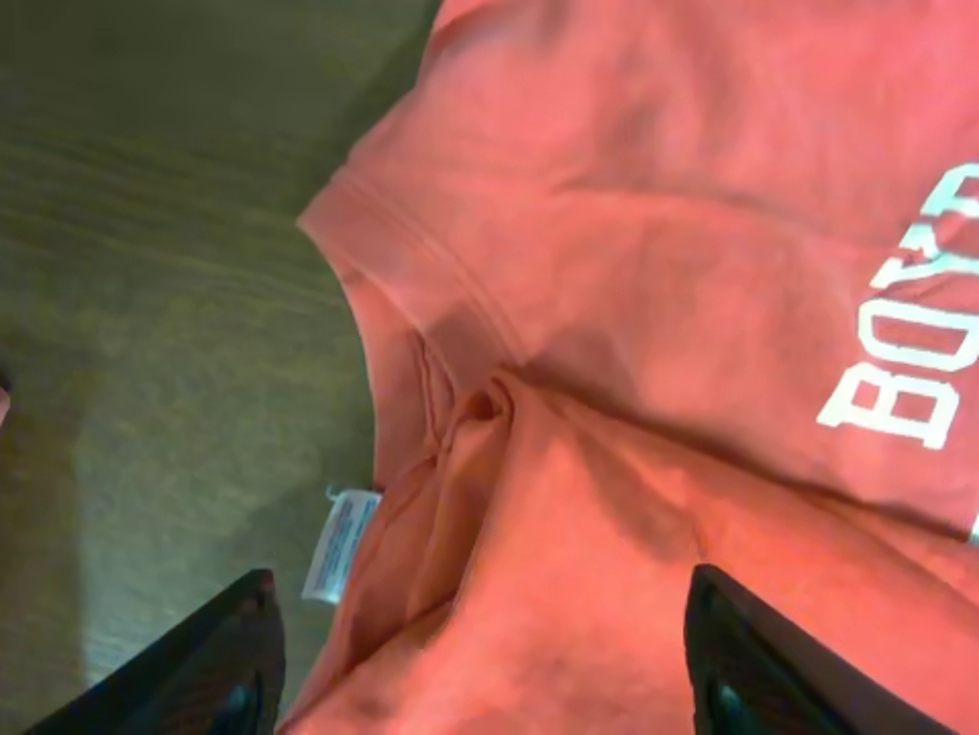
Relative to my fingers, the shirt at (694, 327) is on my right.
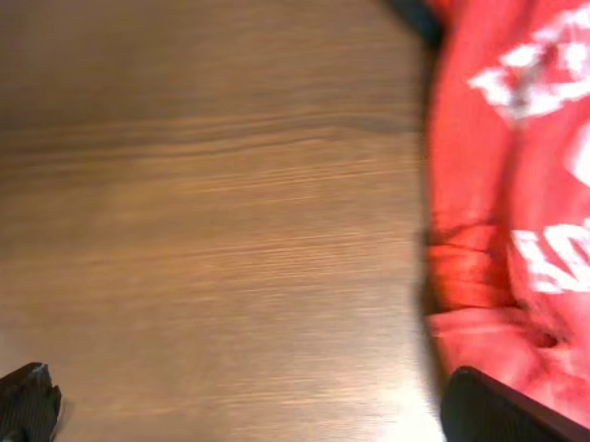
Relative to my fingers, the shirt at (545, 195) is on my right.
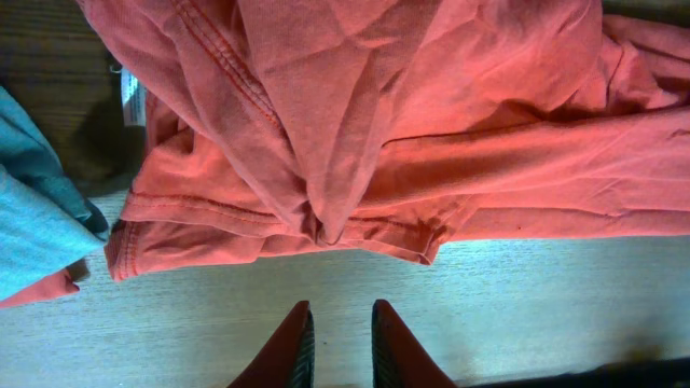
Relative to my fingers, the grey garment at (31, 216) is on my left.
